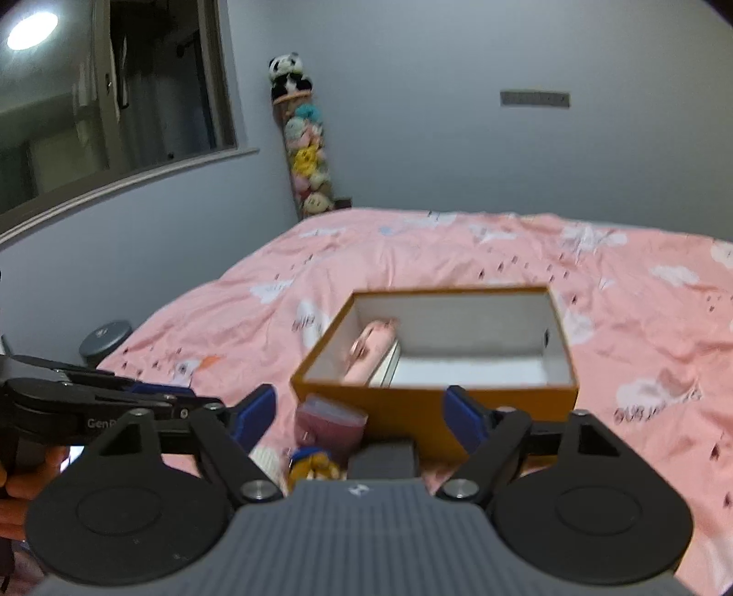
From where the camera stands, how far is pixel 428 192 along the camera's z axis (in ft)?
6.909

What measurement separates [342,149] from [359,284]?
187.2 centimetres

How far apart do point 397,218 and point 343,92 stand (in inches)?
56.56

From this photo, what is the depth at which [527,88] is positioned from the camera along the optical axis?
5.022 ft

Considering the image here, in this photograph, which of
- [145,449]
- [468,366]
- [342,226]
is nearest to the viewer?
[145,449]

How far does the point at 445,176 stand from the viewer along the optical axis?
6.590 feet

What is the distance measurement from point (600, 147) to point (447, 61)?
1.061m

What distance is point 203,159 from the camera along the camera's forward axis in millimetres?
1564

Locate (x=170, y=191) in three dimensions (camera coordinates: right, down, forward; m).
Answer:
(-0.919, -0.561, 1.404)

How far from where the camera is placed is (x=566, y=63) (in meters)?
1.337

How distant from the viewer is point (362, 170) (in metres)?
2.210

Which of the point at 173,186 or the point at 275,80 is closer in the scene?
the point at 173,186

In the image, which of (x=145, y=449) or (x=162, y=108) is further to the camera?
(x=162, y=108)

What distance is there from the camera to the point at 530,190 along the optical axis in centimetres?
182.1

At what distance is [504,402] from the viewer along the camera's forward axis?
0.286 m

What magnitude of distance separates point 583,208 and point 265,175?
2.012 m

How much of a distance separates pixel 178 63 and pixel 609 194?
3431 millimetres

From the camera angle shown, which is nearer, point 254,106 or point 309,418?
point 309,418

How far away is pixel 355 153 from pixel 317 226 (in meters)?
1.271

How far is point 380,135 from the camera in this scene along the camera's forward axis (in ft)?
6.708

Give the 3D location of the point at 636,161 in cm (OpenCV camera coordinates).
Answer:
(165.5, -87.7, 140.4)

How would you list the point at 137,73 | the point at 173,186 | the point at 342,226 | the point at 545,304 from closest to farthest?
1. the point at 545,304
2. the point at 342,226
3. the point at 173,186
4. the point at 137,73

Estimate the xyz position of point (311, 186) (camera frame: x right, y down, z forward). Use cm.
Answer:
(-32.9, -81.3, 219.5)
